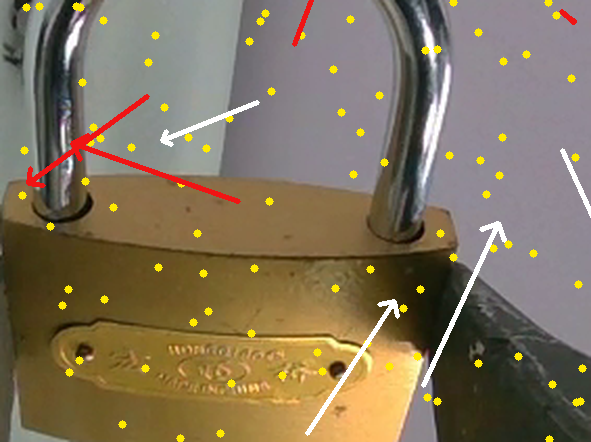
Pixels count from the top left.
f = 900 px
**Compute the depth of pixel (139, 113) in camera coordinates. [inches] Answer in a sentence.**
It's roughly 29.1 inches from the lens.

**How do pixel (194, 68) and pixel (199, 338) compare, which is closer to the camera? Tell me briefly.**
Should be pixel (199, 338).

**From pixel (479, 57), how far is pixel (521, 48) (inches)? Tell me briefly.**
roughly 1.6 inches

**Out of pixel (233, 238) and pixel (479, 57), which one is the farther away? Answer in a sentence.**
Pixel (479, 57) is the more distant one.

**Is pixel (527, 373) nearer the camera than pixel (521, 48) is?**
yes

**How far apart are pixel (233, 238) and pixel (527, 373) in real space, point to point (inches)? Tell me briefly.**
About 1.9 inches.

